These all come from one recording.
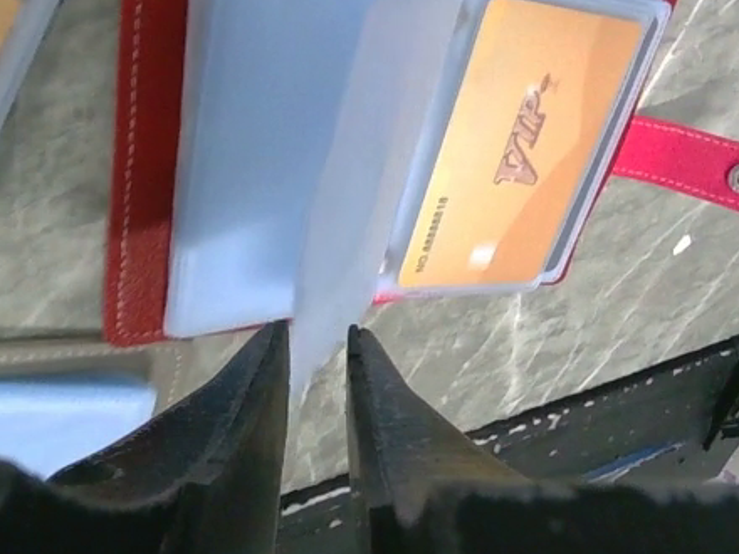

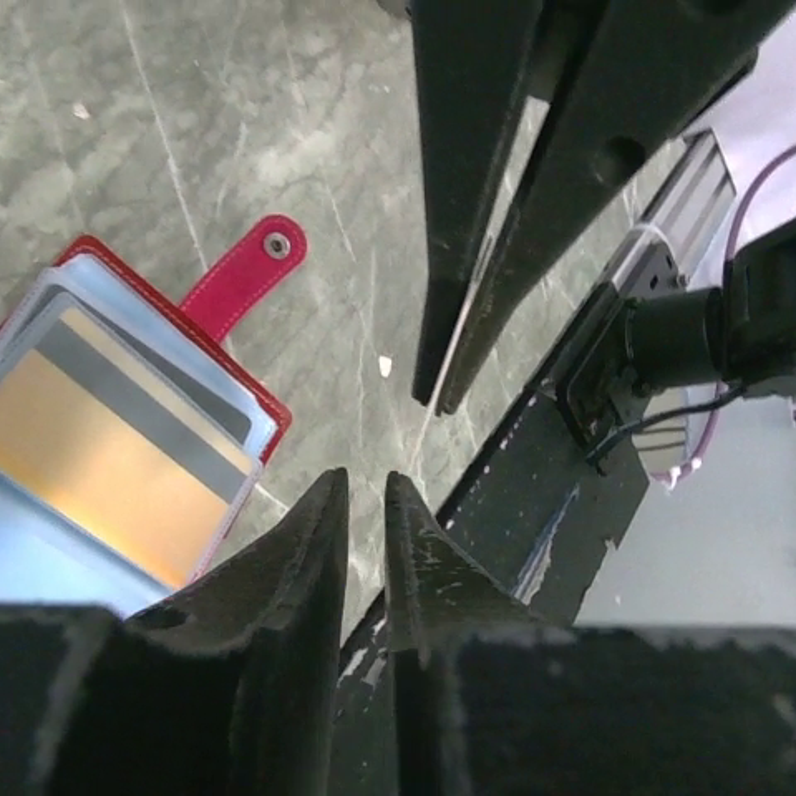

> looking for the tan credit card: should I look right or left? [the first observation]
Right.
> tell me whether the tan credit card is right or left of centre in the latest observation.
Left.
